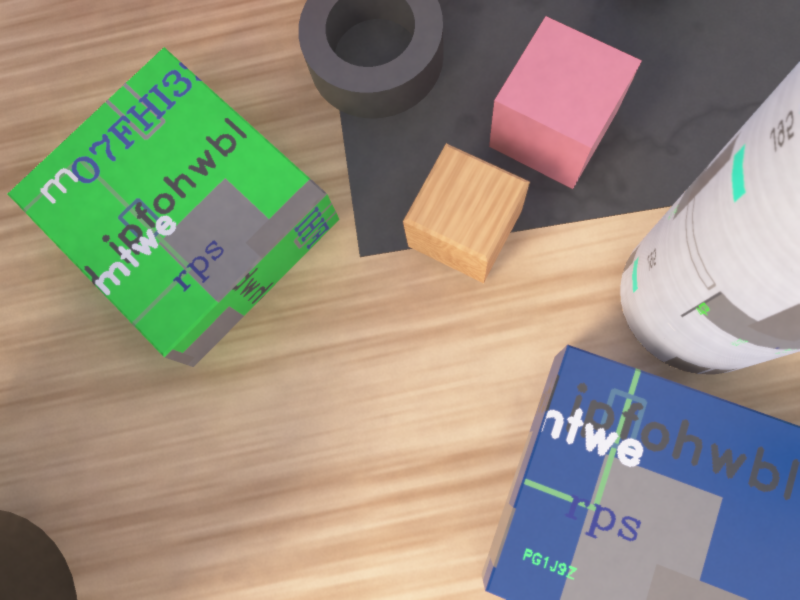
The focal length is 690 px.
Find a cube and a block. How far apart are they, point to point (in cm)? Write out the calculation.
Cube: pixel (465, 212), depth ≈ 21.6 cm
Block: pixel (560, 101), depth ≈ 21.7 cm
Offset across the image ≈ 4.6 cm
Depth offset = 21.7 - 21.6 = 0.1 cm
Straight-line distance = √(offset across the image² + depth offset²) = √(4.6² + 0.1²) = 4.6 cm
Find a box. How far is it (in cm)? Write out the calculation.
Location: (175, 208)
Edge pixels: (88, 118), (264, 294)
Span in pixels = √((264 - 88)² + (294 - 118)²) = 249 px
True span ≈ 8.5 cm
Depth = focal length · true span / span in pixels = 690 · 8.5 / 249 = 23.6 cm
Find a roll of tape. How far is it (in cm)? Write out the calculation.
Location: (376, 83)
Edge pixels: (305, 59), (442, 59)
Span in pixels = 442 - 305 = 137 px
True span ≈ 4.9 cm
Depth = focal length · true span / span in pixels = 690 · 4.9 / 137 = 24.7 cm
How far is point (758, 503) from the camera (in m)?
0.19
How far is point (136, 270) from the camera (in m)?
0.22
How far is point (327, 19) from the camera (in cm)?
24.8
